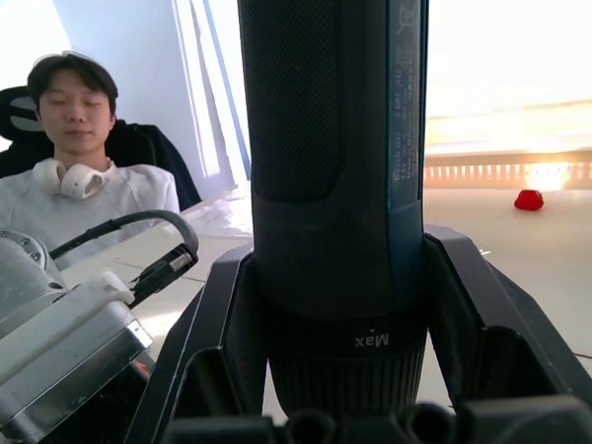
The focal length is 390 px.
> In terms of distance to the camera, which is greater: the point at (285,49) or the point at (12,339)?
The point at (12,339)
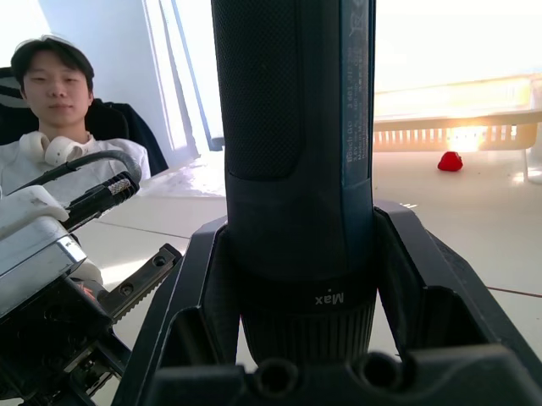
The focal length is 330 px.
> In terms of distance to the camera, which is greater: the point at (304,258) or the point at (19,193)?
The point at (19,193)
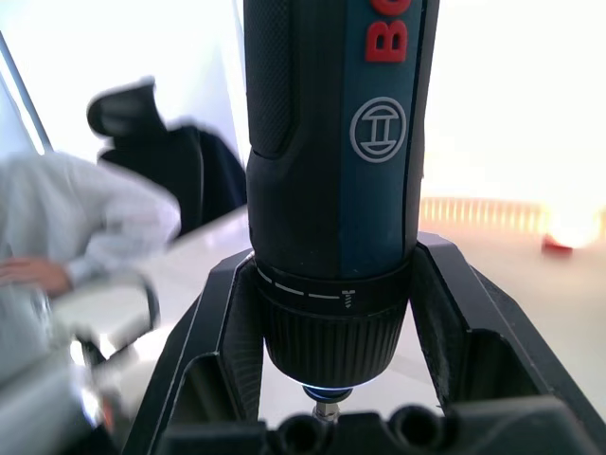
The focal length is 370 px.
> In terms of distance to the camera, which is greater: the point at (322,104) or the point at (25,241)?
The point at (25,241)
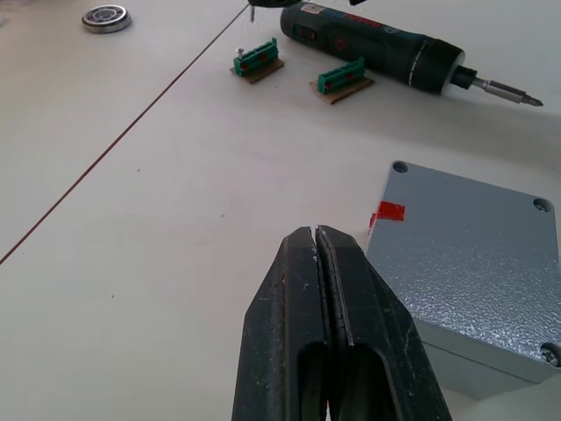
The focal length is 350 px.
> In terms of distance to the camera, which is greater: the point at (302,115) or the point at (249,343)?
The point at (302,115)
